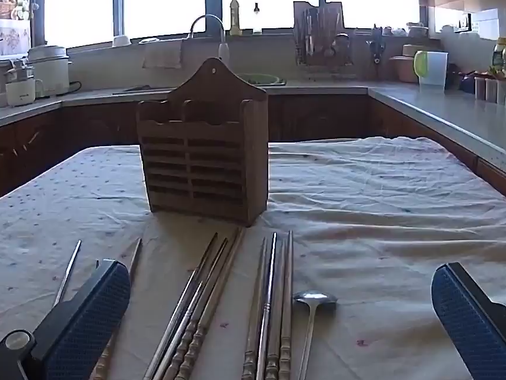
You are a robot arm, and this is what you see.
(1) Out of the slatted wooden utensil holder and the sink tap, which one is the farther away?
Solution: the sink tap
(2) Quick one: is the slatted wooden utensil holder under 0.09 meters wide?
Solution: nope
